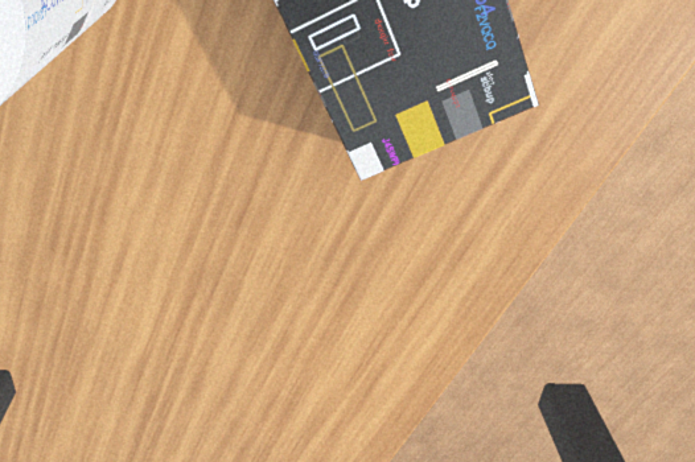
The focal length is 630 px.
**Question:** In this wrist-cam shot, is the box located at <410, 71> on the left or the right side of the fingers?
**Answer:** Right.

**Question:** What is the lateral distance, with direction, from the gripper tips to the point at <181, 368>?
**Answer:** 5.6 centimeters to the left.

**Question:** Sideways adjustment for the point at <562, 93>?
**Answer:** 10.8 centimeters to the right.

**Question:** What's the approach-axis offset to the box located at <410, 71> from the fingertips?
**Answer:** Approximately 11.7 centimeters.

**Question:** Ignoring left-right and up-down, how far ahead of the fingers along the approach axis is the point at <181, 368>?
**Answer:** Approximately 14.8 centimeters.

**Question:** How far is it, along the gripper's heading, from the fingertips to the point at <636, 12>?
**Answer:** Approximately 14.9 centimeters.

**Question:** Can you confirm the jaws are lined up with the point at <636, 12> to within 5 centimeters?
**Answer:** No.

